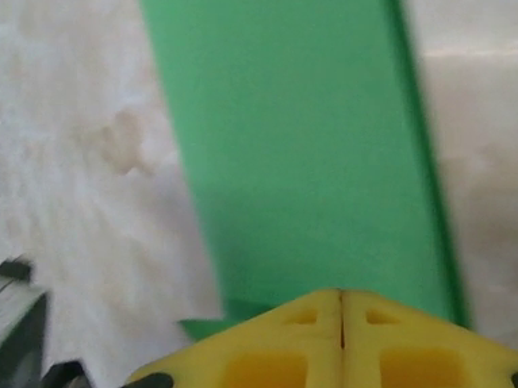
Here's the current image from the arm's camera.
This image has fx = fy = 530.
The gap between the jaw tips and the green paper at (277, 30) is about 0.070m.
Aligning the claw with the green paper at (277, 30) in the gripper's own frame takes 0.015m to the left and 0.034m up.
